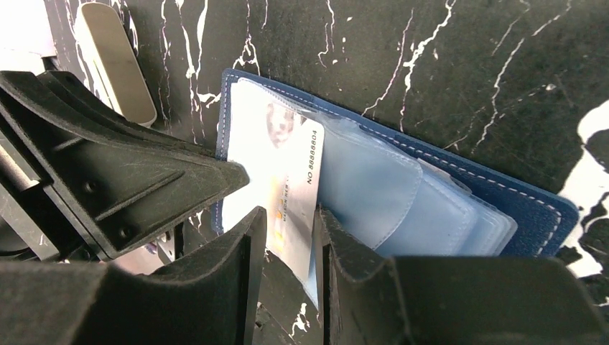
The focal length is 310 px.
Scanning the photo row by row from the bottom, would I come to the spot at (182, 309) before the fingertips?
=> Yes.
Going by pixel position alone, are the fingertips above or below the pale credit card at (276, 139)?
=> In the picture, the fingertips are below the pale credit card at (276, 139).
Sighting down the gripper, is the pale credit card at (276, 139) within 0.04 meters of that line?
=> Yes
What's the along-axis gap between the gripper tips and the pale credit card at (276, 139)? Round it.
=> The pale credit card at (276, 139) is 3 centimeters ahead.
